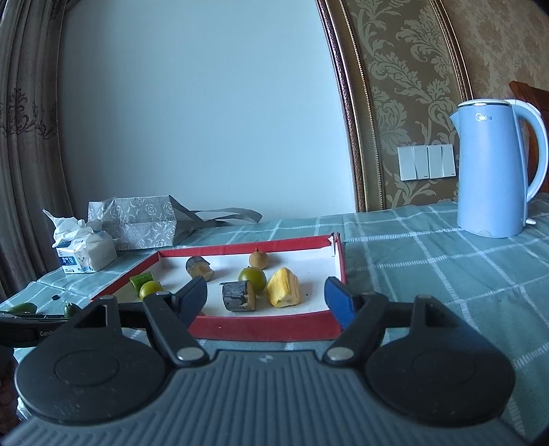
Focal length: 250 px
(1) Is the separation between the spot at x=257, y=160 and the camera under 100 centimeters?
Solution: yes
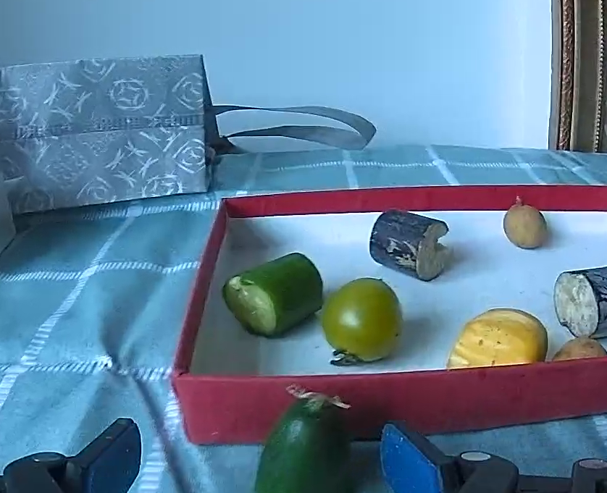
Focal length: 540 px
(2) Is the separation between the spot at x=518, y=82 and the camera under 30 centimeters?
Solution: no
